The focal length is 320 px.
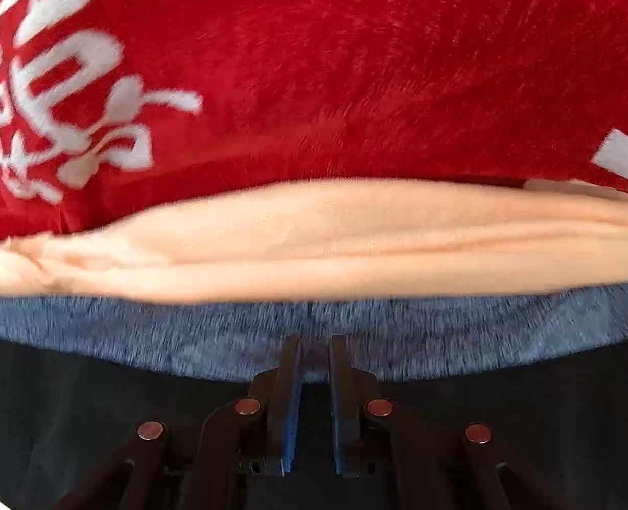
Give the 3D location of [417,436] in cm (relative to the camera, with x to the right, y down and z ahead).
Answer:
(2.8, 4.9, 7.2)

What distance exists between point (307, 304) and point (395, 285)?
4.9cm

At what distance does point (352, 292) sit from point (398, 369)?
0.164 ft

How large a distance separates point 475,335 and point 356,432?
122 millimetres

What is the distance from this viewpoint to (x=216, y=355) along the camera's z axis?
0.543 feet

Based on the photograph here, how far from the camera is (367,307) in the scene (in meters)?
0.171

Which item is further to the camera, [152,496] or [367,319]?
[367,319]

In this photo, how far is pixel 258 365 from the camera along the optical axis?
16.0 cm

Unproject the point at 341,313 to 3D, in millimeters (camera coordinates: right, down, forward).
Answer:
(15, 32, 170)

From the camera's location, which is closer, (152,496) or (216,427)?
(152,496)

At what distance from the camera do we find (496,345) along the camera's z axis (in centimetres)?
16.4

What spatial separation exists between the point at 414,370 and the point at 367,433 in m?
0.091

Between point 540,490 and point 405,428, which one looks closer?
point 540,490

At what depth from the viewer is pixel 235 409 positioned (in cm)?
8.5

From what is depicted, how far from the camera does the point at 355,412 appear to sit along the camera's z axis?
8.5 cm

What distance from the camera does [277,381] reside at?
10.3 cm

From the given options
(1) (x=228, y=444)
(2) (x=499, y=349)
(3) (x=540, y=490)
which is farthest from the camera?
(2) (x=499, y=349)

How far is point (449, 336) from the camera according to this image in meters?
0.167

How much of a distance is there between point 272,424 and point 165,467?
0.035 metres

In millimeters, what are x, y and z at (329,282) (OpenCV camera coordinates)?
(8, 14, 164)

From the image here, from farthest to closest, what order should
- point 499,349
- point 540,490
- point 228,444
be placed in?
point 499,349 → point 228,444 → point 540,490

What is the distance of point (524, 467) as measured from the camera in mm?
55
